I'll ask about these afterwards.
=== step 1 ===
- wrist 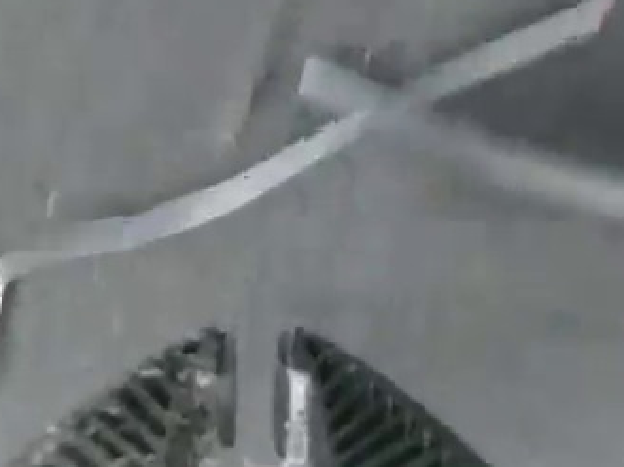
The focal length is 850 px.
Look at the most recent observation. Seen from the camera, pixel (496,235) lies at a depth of 15.7cm.
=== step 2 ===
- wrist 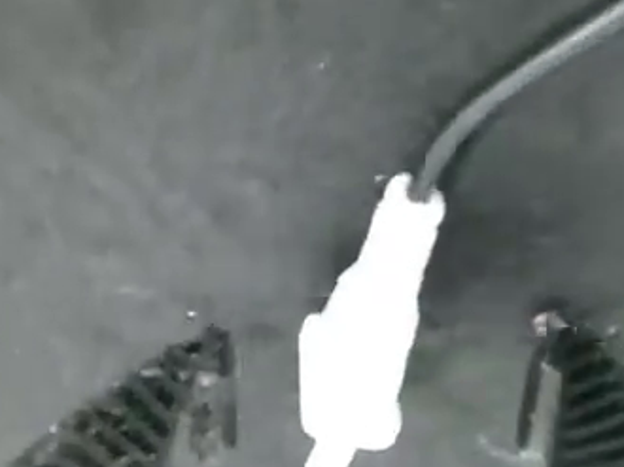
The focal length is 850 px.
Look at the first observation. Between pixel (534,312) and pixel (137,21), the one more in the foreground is pixel (137,21).
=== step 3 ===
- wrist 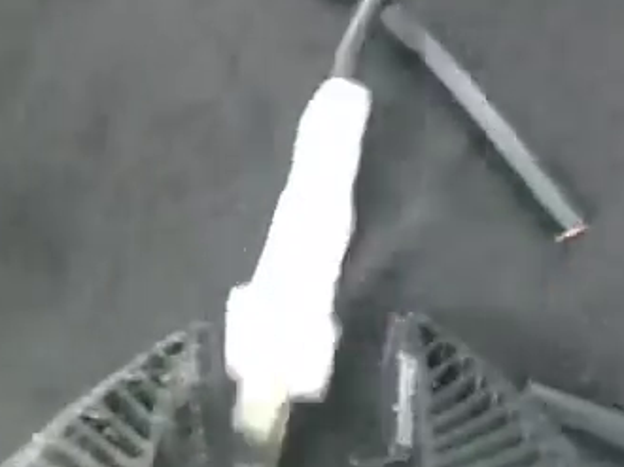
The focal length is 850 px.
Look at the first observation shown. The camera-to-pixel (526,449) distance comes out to 19.9cm.
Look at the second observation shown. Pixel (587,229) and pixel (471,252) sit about 1.7cm from each other.
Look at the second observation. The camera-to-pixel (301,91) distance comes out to 11.5cm.
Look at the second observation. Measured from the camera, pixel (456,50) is 10.6cm away.
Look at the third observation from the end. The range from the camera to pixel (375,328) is 17.7cm.
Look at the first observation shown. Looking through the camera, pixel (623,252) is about 15.6cm away.
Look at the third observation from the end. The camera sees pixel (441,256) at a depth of 16.2cm.
